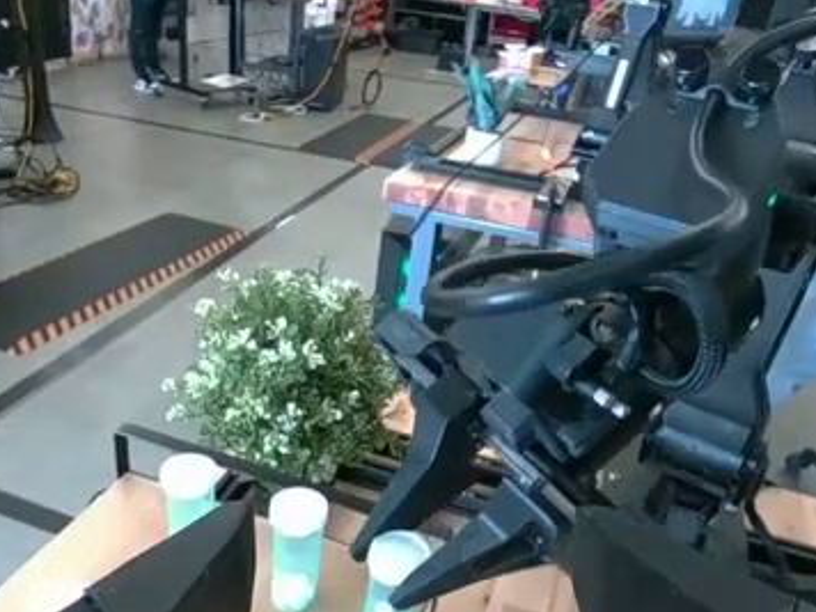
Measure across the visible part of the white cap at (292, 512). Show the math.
Real size ≈ 2.7 cm
Edge pixels: (269, 512), (326, 512)
Size in pixels = 326 − 269 = 57 px
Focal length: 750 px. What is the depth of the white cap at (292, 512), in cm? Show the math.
Distance = focal length × real size ÷ size in pixels = 750 × 2.7 ÷ 57 = 35.5 cm
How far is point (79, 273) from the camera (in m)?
2.98
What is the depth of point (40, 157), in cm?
403.1
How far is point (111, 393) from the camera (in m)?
2.29
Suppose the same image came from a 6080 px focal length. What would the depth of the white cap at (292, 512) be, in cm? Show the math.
Distance = focal length × real size ÷ size in pixels = 6080 × 2.7 ÷ 57 = 288.0 cm
